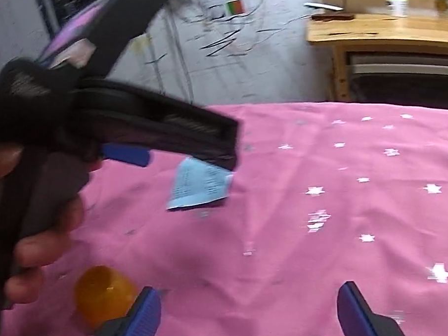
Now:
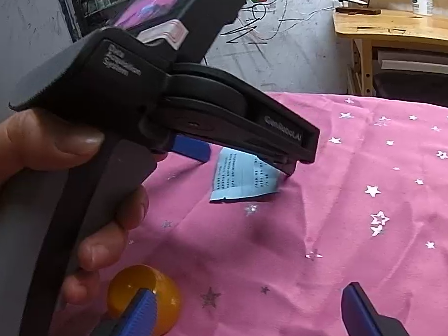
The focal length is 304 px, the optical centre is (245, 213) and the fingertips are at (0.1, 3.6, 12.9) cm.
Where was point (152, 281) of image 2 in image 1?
[109, 279]
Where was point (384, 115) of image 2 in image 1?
[339, 118]
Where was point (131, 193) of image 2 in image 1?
[68, 200]
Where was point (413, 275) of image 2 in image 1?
[347, 267]
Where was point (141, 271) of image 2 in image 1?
[101, 271]
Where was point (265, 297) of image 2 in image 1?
[206, 291]
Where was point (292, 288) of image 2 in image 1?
[231, 282]
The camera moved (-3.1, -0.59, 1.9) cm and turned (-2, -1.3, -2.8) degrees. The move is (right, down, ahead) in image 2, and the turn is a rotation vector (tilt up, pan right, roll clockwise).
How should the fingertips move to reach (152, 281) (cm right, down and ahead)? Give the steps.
Match in image 1: (109, 279)
Lens distortion: too large to triangulate
Depth ≈ 14.7 cm
Right of the camera ≈ -4.7 cm
Down from the camera ≈ 3.5 cm
Offset = (right, down, depth) - fingertips = (-4.7, 3.5, 14.7) - (0.1, 3.6, 12.9) = (-4.8, -0.1, 1.8) cm
Between the fingers? no
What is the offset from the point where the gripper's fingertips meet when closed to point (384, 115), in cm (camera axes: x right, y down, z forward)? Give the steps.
Match in image 1: (339, 118)
Lens distortion: too large to triangulate
Depth ≈ 27.4 cm
Right of the camera ≈ 14.1 cm
Down from the camera ≈ -10.0 cm
Offset = (right, down, depth) - fingertips = (14.1, -10.0, 27.4) - (0.1, 3.6, 12.9) = (14.0, -13.6, 14.5) cm
Between the fingers? no
